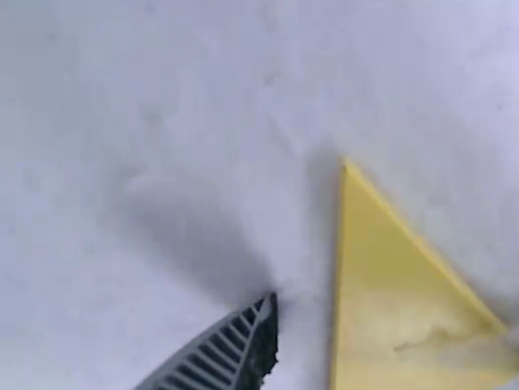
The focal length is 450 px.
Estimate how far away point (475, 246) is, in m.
0.107
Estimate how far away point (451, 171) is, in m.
0.098
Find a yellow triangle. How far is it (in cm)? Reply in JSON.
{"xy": [421, 348], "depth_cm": 12.3}
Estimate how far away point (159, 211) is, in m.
0.108
